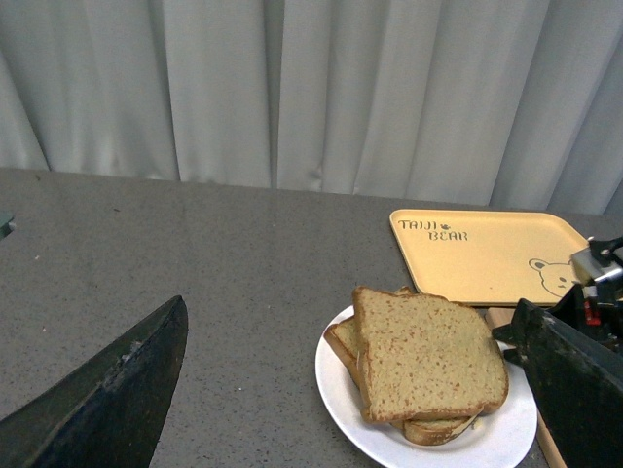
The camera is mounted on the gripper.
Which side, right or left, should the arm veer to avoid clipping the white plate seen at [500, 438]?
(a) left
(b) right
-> (a) left
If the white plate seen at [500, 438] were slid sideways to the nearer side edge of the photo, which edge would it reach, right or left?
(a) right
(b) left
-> (a) right
